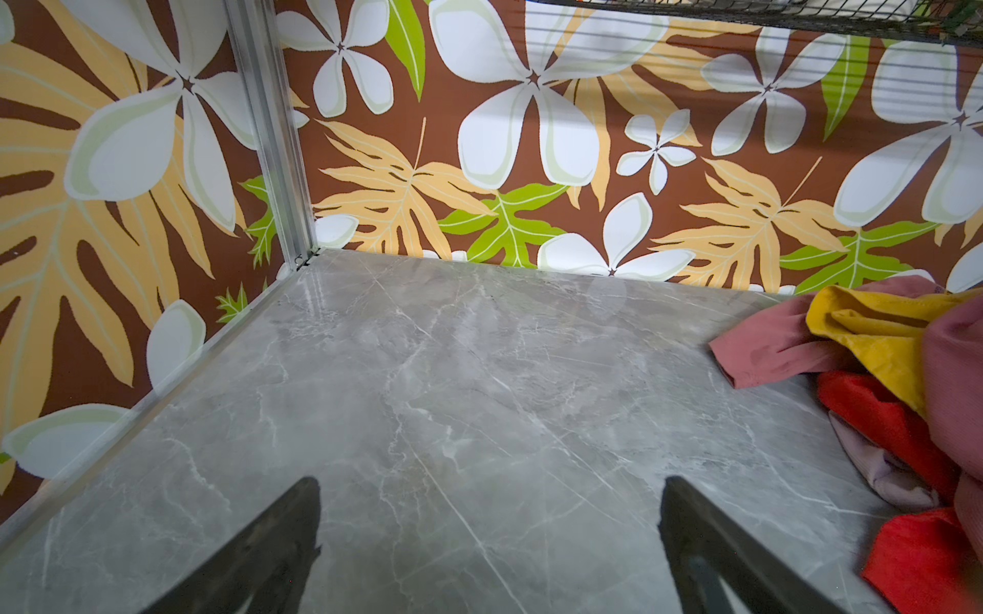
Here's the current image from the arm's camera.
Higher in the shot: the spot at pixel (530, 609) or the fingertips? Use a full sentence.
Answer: The fingertips are higher in the shot.
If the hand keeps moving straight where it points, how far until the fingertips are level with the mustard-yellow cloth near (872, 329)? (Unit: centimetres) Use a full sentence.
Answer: Along where the gripper points, the separation between its tips and the mustard-yellow cloth near (872, 329) is 21.4 centimetres.
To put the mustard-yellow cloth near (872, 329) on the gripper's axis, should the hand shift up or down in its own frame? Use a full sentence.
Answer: In gripper coordinates, pointing straight at the mustard-yellow cloth near (872, 329) requires the gripper to move down.
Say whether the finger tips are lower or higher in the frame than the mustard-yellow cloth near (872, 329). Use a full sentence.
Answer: In the frame, the finger tips appear lower than the mustard-yellow cloth near (872, 329).
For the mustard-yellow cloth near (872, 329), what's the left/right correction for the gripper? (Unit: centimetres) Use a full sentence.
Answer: The sideways correction needed to align the end effector with the mustard-yellow cloth near (872, 329) is 36.5 centimetres right.
